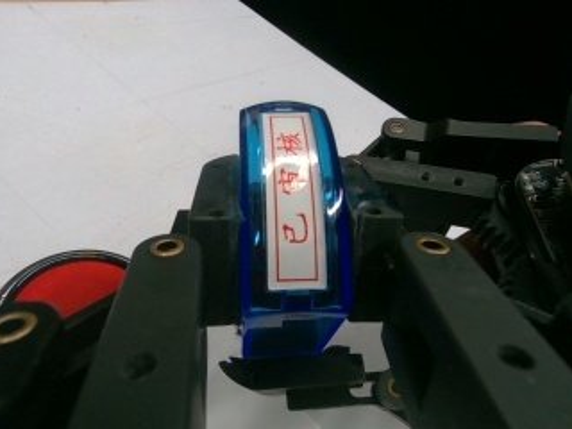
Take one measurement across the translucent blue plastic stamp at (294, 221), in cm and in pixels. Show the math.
Actual size: about 6.8 cm
Edges: (291, 102), (298, 354)
Apparent size = sqrt((298 - 291)^2 + (354 - 102)^2) = 252 px
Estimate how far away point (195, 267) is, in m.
0.07
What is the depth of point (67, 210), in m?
0.20
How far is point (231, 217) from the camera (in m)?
0.08
